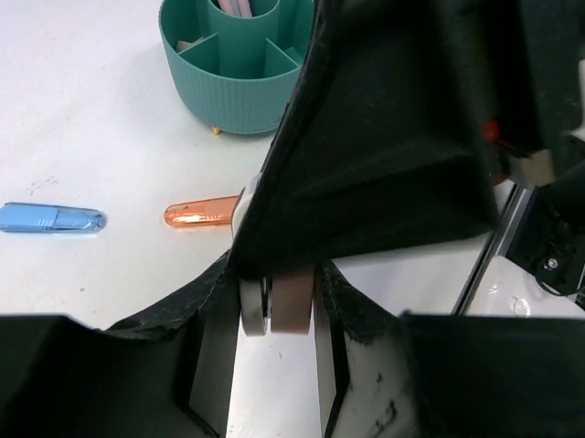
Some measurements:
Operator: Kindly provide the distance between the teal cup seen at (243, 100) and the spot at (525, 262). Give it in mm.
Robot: 313
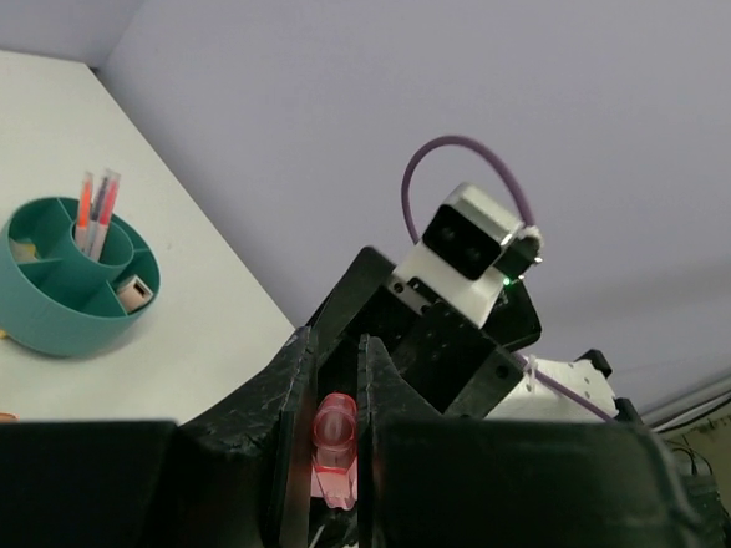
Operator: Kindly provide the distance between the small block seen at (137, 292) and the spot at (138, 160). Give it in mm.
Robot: 358
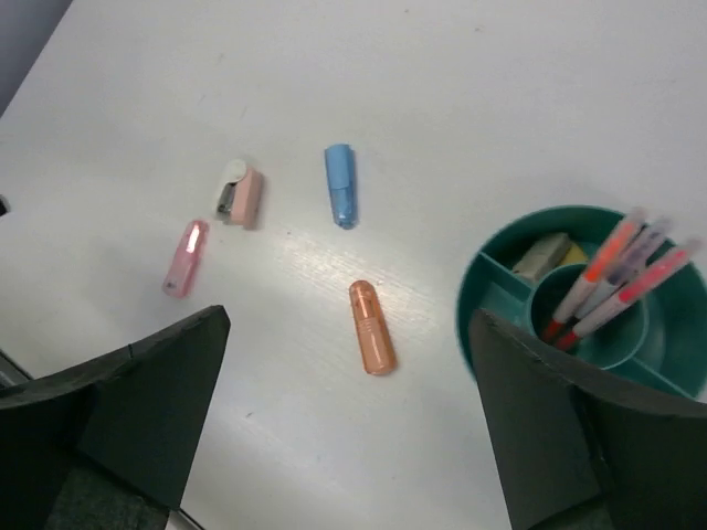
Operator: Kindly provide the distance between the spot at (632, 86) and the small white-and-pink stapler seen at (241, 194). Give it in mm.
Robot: 375
